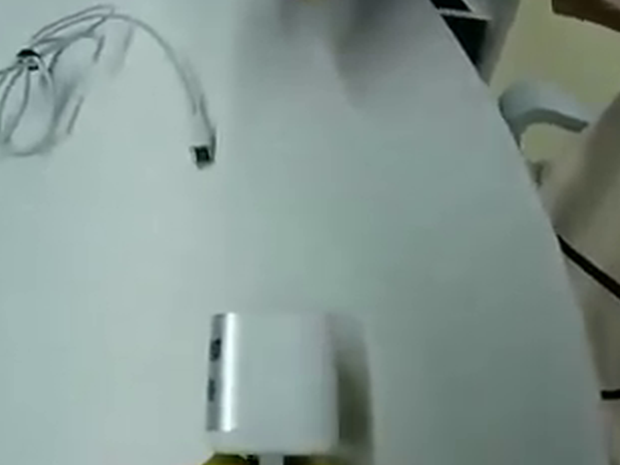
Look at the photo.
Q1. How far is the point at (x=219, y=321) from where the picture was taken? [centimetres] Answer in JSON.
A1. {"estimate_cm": 11.2}

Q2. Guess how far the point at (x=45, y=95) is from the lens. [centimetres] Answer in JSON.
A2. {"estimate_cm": 21.2}

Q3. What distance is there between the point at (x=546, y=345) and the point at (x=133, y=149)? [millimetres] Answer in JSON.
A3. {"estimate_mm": 201}

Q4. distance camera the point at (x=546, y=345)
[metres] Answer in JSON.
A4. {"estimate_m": 0.144}

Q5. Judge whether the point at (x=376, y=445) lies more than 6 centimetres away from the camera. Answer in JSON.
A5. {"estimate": true}

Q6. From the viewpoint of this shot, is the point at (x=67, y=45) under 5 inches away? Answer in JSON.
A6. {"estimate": false}

